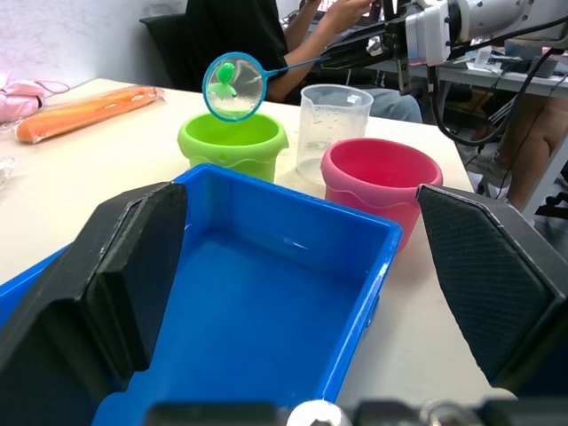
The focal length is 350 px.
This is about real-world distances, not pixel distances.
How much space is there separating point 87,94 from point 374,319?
0.766 metres

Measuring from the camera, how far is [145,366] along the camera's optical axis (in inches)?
2.74

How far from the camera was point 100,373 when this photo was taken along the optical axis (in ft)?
0.205

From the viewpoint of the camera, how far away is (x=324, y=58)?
0.411 m

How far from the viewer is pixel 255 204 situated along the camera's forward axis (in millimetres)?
319

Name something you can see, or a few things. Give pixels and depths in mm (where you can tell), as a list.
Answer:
- person (257, 31): 883 mm
- clear cup (333, 124)

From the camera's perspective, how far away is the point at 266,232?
328 millimetres

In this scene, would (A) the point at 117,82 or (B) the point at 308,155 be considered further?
(A) the point at 117,82

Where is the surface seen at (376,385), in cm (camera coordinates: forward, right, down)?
(23.3, 6.1, 11.5)

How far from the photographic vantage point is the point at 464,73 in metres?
1.045

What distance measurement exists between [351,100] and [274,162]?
0.157m

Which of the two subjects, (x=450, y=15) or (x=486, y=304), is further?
(x=450, y=15)

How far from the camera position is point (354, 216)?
280mm

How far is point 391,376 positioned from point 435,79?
27.2cm

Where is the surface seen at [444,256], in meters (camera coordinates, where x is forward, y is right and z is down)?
(0.085, 0.039, 0.010)

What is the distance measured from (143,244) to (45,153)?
558mm

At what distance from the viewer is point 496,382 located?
2.66 inches

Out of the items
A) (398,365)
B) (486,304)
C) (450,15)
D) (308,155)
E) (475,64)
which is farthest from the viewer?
(475,64)
